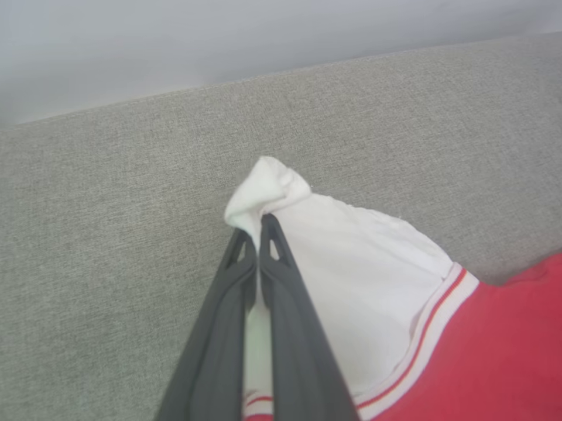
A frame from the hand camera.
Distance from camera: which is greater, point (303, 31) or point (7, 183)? Point (303, 31).
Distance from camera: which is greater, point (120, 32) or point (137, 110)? Point (120, 32).
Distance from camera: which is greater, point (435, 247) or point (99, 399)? Point (435, 247).
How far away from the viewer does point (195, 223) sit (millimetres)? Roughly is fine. 180 millimetres.
